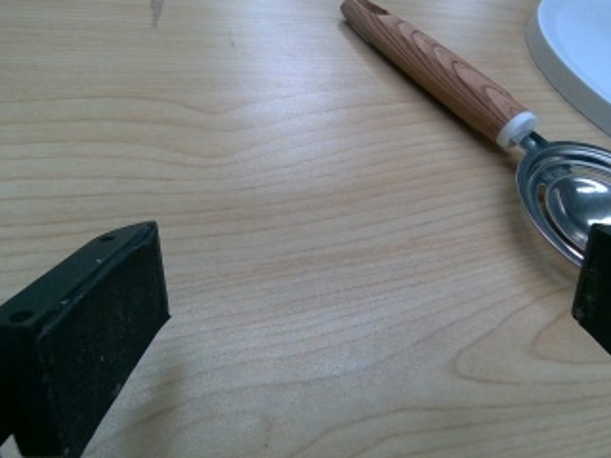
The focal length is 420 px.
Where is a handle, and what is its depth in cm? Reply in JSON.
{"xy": [476, 100], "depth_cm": 17.4}
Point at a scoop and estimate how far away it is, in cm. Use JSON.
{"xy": [583, 186], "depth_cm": 16.0}
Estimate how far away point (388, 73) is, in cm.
20.4
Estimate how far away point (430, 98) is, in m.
0.198
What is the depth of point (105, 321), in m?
0.067
